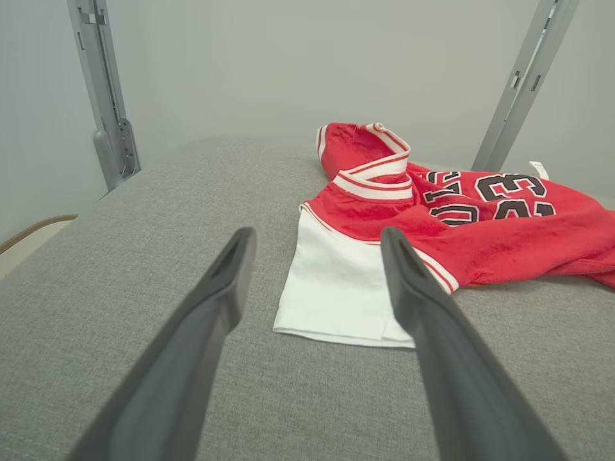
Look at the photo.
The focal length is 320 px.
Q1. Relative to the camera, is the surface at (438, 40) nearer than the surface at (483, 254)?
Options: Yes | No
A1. No

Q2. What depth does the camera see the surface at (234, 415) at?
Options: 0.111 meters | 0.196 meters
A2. 0.196 meters

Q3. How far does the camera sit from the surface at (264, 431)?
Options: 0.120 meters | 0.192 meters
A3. 0.192 meters

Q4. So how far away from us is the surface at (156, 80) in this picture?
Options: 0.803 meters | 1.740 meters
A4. 0.803 meters

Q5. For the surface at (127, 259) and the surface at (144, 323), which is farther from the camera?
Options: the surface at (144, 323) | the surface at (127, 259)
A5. the surface at (127, 259)

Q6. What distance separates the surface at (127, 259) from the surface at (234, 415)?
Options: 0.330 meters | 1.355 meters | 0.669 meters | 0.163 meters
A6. 0.163 meters

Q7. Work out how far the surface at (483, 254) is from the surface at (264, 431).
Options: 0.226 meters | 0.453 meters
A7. 0.226 meters

